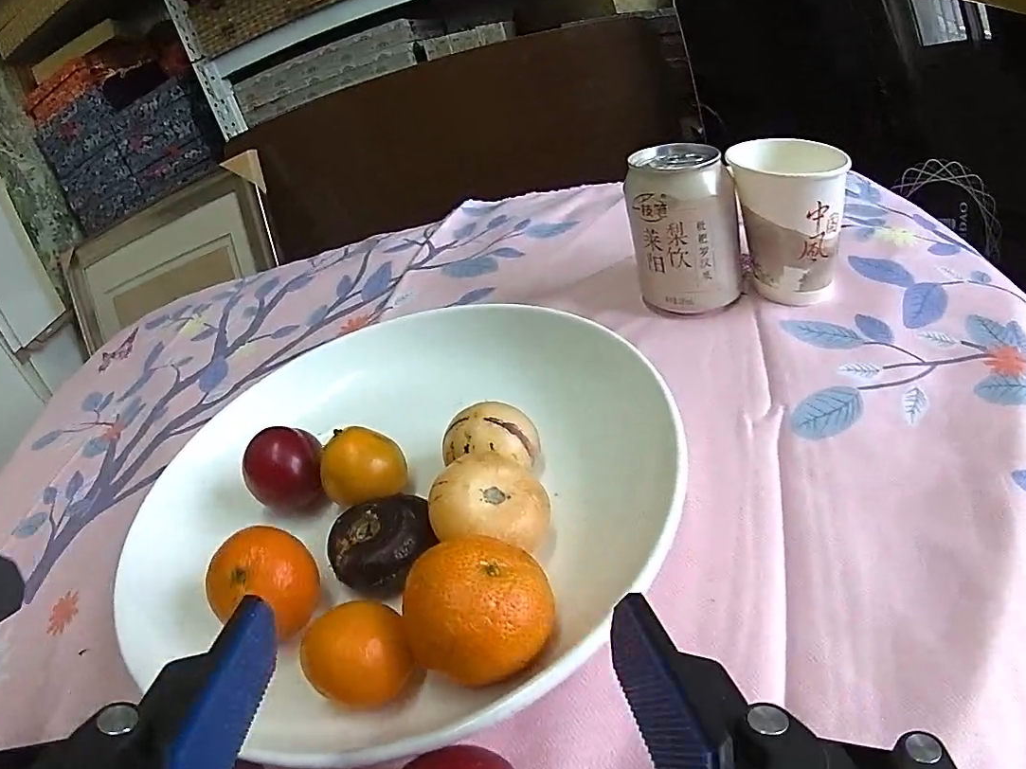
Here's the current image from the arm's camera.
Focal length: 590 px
Could you work out the distance between the big orange fruit near (477, 604) and the can near (681, 203)?
23.2 centimetres
how wide is the big orange fruit near (477, 604), more than 9.1 centimetres?
no
Can you tell how far the big orange fruit near (477, 604) is from the camera?
16.1 centimetres
How far is the white plate near (603, 412) to the paper cup near (792, 181)?
15.7 centimetres
